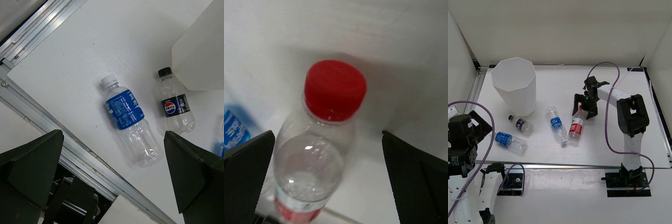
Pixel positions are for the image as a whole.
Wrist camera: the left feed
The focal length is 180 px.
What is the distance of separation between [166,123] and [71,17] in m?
0.333

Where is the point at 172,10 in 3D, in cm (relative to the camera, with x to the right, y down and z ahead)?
(15.5, -26.1, 46.3)

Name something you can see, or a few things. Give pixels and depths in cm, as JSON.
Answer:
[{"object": "dark-labelled bottle", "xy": [174, 105], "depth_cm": 39.9}, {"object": "aluminium rail", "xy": [43, 126], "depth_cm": 40.5}]

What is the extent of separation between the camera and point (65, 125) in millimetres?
406

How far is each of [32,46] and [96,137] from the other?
24.8 cm

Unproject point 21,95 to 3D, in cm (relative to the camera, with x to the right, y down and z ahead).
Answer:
(-19.6, -3.5, 40.1)

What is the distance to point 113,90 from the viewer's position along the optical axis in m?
0.386

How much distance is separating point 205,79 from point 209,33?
0.339ft

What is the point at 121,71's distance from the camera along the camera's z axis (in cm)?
43.3

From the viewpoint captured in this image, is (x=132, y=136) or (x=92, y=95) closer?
(x=132, y=136)

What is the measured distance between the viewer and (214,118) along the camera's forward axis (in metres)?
0.472

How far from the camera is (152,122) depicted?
0.441m

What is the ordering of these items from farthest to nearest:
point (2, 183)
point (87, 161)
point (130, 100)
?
point (87, 161) → point (130, 100) → point (2, 183)

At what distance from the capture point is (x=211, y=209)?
0.233 ft

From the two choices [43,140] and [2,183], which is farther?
[43,140]

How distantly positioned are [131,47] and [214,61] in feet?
0.643

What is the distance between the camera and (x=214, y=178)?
6.9 cm

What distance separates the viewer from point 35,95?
15.56 inches
